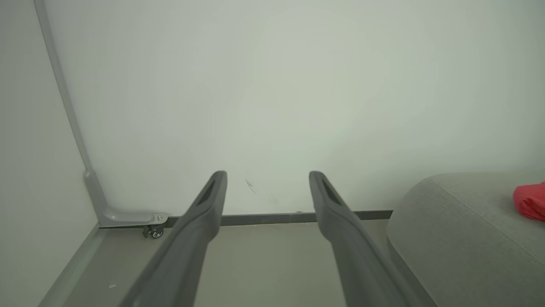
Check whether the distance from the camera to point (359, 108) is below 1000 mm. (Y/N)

Y

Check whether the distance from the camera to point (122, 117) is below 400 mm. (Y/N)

N

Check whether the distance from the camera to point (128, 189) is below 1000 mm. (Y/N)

Y

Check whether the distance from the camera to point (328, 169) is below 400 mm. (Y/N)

N

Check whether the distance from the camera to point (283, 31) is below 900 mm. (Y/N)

Y

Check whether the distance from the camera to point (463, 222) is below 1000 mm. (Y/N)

Y

